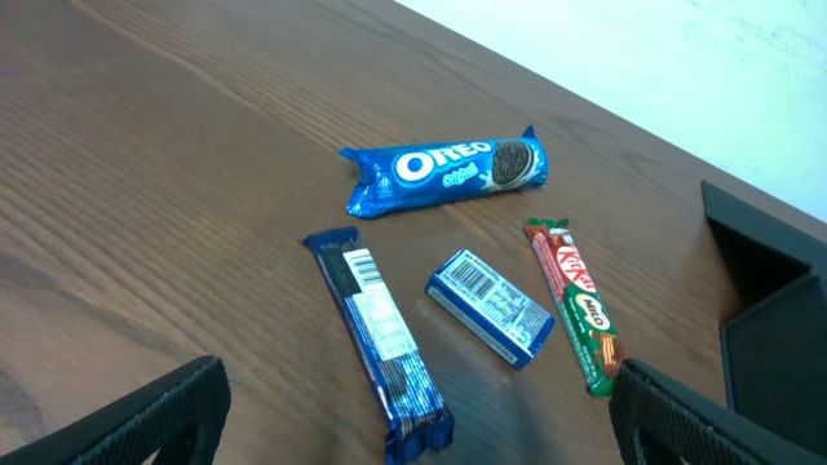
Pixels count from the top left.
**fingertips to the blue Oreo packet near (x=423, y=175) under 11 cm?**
nope

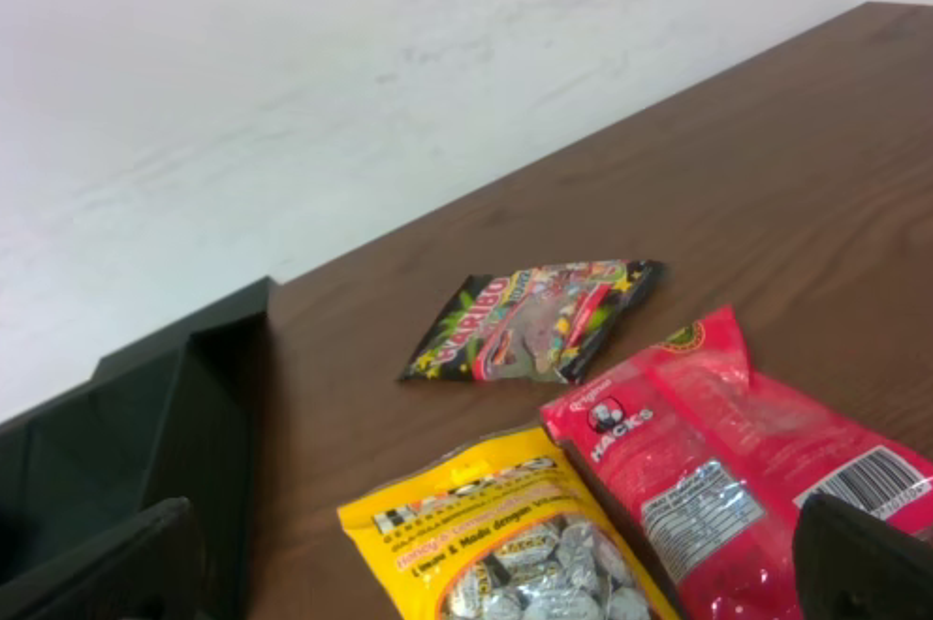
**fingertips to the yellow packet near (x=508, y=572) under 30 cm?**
yep

